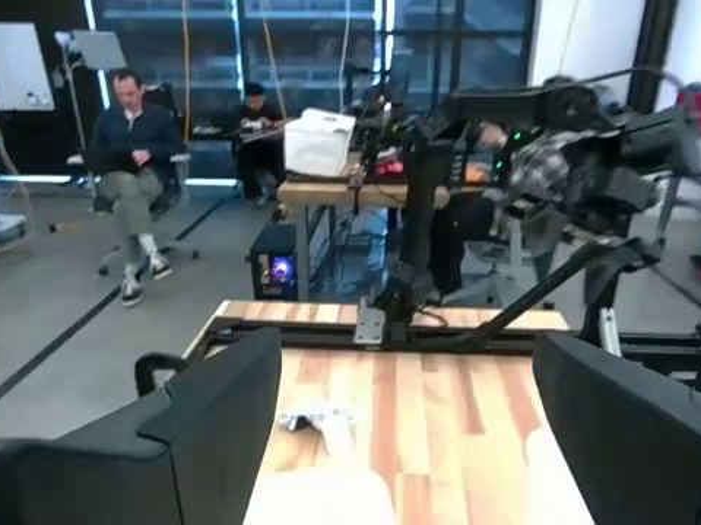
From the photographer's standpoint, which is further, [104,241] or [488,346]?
[104,241]

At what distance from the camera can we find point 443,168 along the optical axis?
750 mm

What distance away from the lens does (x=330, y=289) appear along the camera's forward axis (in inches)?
104.14

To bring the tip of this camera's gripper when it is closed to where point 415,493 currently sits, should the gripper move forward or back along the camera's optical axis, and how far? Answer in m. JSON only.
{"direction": "forward", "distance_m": 0.489}

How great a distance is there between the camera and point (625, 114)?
539mm

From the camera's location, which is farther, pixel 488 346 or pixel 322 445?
pixel 488 346

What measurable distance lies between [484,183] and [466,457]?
187.5 cm

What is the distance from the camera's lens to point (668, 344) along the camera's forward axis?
2.902ft

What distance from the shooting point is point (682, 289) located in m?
2.949

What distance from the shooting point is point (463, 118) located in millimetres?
673

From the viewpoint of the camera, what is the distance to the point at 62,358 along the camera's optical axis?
2.369 m

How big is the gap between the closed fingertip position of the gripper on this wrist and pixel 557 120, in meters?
0.547

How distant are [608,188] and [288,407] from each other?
0.552 meters

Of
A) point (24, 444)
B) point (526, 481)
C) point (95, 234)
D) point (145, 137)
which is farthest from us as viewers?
point (95, 234)

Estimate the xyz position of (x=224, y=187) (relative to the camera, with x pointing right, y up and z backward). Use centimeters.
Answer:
(-121.1, 72.2, -458.5)

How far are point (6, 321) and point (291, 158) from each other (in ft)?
6.259

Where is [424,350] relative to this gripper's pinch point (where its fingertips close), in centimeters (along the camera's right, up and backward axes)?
(12.7, -14.7, -78.3)

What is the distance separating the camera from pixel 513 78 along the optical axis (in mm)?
4130

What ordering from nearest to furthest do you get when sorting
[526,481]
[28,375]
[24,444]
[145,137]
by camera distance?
[24,444]
[526,481]
[28,375]
[145,137]

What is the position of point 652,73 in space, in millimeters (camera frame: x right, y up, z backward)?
(446, 280, -687)

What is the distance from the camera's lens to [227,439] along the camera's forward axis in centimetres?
7.6

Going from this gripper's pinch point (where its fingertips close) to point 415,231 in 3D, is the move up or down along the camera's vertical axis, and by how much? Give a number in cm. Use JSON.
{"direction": "up", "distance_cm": 7.4}

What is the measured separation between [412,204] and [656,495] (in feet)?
2.420

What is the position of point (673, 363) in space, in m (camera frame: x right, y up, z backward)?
(0.600, -0.188, -0.855)

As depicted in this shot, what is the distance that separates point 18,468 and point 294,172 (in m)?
2.382

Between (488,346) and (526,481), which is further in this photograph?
(488,346)

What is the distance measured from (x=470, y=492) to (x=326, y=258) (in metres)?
2.207
